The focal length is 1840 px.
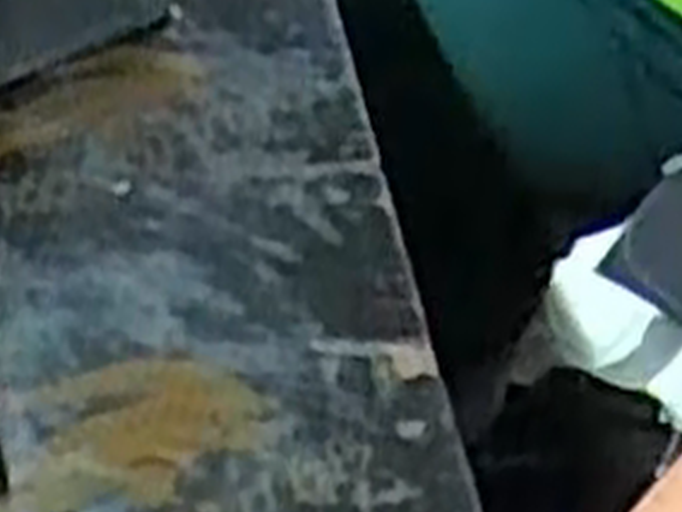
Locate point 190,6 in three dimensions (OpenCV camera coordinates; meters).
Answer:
(-0.055, -0.091, 0.671)

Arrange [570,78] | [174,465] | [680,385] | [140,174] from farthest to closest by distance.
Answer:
[570,78], [680,385], [140,174], [174,465]

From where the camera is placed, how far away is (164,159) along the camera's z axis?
1.962ft

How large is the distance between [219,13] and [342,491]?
24.1 centimetres

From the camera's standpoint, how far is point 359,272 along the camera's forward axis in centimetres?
56.2

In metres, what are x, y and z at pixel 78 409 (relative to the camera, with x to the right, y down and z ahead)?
(-0.072, 0.042, 0.504)

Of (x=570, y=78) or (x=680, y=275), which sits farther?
(x=570, y=78)

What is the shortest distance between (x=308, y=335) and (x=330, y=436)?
0.125 ft

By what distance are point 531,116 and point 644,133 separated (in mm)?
57

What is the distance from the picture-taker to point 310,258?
566 millimetres

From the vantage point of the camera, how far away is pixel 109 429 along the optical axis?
19.70 inches

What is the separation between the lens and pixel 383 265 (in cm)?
56.6

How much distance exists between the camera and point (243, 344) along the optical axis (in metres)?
0.532

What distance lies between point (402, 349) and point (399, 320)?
0.011 metres

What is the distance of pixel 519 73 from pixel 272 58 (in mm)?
314

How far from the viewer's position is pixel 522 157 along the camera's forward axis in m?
0.955

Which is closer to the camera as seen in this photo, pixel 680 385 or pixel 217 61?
pixel 217 61

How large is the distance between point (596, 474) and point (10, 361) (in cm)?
77.3

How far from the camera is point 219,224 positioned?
22.77 inches

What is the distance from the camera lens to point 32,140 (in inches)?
23.71

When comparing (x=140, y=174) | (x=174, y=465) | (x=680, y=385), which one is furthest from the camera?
(x=680, y=385)

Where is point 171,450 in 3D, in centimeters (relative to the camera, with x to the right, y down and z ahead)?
(-4.5, 5.2, 49.5)
